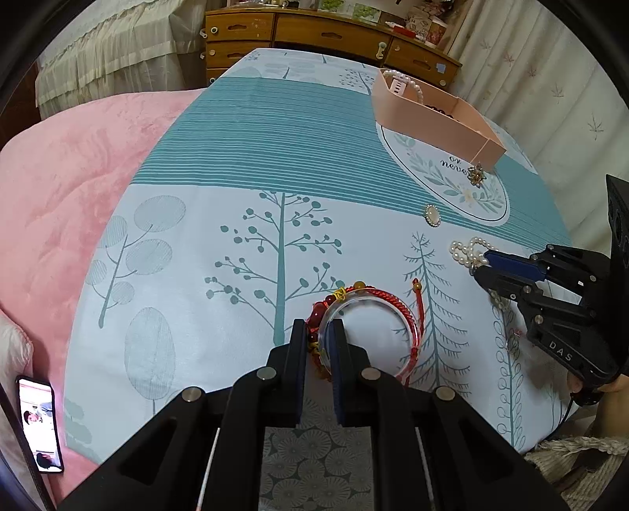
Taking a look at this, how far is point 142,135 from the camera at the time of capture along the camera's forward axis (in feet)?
1.145

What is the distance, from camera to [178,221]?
146mm

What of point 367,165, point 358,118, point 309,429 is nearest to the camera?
point 309,429

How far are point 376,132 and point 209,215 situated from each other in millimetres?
196

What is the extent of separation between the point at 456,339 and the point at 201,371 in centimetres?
16.4

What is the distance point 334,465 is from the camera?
0.098 meters

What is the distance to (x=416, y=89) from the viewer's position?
0.210m

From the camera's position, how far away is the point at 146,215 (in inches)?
5.65

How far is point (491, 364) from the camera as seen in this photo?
0.450 ft

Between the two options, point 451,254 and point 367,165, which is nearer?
point 451,254

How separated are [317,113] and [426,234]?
0.177 meters

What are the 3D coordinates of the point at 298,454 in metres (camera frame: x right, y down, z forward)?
(-0.008, 0.099, 0.099)

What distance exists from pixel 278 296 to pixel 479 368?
0.503ft

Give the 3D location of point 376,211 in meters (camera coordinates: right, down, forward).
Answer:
(0.049, -0.042, 0.177)

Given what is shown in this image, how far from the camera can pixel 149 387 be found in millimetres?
99

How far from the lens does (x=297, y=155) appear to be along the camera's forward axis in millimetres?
190

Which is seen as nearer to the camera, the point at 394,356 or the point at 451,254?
the point at 394,356

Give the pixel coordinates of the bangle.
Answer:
(393,311)
